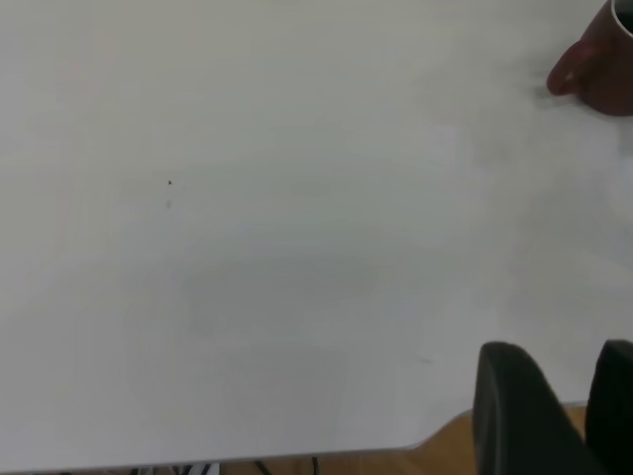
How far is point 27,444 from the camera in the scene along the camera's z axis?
0.453m

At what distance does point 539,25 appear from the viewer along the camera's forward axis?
615mm

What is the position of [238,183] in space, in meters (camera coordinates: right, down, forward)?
(-0.068, -0.047, 0.543)

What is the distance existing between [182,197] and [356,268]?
0.529 ft

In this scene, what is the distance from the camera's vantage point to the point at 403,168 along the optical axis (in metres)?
0.549

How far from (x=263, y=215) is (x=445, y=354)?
0.618 ft

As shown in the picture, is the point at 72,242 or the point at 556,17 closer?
the point at 72,242

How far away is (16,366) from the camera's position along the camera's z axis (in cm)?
47.7

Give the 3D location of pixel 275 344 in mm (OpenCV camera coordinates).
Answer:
(-32, 83, 483)

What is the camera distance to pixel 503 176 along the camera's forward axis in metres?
0.545

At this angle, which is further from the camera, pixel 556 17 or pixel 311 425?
pixel 556 17

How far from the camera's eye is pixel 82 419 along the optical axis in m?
0.460

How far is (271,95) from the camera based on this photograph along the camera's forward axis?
0.581m

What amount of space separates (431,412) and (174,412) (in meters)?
0.190

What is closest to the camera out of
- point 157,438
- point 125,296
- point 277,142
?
point 157,438

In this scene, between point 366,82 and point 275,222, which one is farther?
point 366,82

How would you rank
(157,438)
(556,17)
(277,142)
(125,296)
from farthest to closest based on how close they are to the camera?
1. (556,17)
2. (277,142)
3. (125,296)
4. (157,438)

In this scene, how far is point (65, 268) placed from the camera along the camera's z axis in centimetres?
51.0

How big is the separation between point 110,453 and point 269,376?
0.125 meters

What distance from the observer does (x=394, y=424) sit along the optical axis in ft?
1.503

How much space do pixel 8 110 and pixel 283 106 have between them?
0.249m

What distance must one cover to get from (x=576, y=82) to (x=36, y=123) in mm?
485

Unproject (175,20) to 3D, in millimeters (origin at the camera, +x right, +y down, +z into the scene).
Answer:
(-138, -212, 617)
